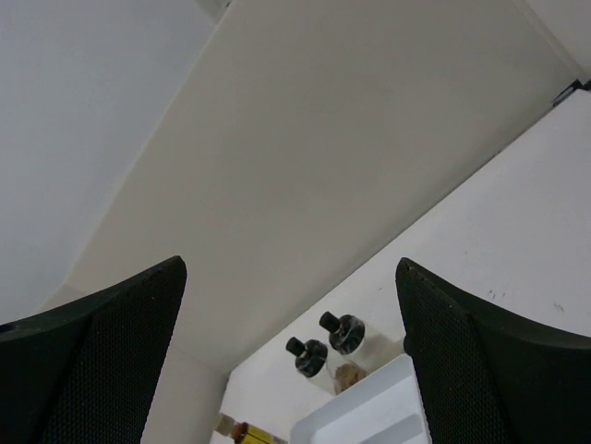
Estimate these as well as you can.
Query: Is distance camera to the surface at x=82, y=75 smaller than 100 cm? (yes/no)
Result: Yes
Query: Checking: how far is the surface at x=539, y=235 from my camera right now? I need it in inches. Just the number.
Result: 19.3
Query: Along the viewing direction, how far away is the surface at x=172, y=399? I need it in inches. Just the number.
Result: 39.0
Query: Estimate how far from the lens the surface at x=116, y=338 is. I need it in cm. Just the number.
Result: 9.6
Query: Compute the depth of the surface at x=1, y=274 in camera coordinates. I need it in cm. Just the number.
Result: 104.4
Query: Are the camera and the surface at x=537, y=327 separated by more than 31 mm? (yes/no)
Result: Yes
